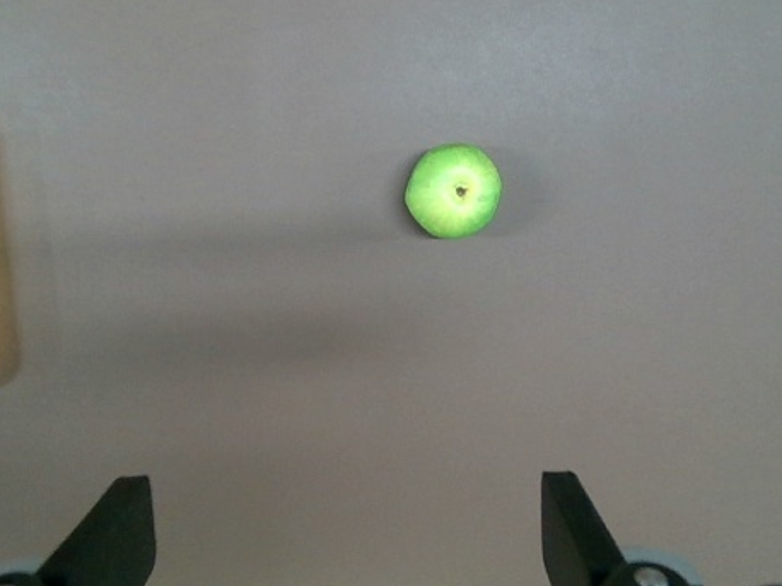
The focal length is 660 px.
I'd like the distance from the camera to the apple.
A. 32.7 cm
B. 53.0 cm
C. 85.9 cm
B

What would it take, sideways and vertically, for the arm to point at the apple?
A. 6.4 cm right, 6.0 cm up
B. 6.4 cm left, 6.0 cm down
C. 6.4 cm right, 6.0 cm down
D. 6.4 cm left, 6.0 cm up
A

